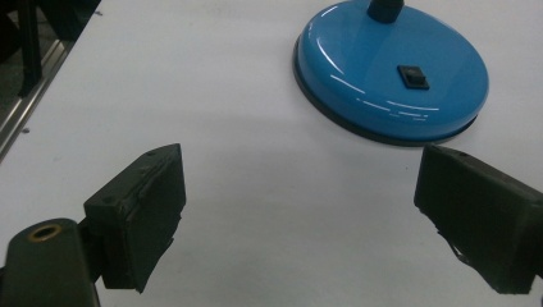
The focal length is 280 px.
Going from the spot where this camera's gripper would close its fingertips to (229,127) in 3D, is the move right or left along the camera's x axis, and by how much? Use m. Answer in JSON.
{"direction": "left", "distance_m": 0.036}

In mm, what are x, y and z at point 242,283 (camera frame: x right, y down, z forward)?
(-12, 58, 122)

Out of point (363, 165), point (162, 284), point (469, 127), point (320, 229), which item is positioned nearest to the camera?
point (162, 284)

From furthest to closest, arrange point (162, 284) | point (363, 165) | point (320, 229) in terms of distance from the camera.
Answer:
1. point (363, 165)
2. point (320, 229)
3. point (162, 284)

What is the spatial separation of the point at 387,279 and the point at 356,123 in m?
0.091

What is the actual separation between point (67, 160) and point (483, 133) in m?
0.261

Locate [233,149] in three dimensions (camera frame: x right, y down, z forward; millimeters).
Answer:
(-21, -2, 163)

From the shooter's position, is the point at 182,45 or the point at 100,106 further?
the point at 182,45

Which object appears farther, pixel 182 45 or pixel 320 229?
pixel 182 45

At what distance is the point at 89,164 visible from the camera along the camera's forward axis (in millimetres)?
148

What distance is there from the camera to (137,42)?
0.684ft

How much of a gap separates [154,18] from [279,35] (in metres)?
0.105

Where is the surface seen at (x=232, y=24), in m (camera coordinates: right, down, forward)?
(-0.032, -0.108, 0.233)

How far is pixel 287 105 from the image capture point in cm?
18.7

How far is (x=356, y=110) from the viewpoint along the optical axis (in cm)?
17.1

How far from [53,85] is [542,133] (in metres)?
0.335

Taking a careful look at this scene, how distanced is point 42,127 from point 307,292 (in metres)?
0.170

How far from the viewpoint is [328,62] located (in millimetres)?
183

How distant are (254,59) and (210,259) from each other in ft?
0.481

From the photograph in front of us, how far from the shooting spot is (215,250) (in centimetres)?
13.0

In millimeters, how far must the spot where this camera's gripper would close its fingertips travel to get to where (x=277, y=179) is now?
43

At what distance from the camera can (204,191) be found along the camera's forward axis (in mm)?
146

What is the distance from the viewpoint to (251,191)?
148mm

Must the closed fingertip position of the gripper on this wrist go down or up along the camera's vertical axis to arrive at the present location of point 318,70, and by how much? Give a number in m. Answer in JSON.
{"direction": "up", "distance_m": 0.060}

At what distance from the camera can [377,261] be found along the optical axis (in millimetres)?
134

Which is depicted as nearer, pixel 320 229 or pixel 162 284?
pixel 162 284

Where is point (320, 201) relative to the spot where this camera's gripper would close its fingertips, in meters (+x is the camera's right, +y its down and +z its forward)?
(0.017, 0.020, 0.037)
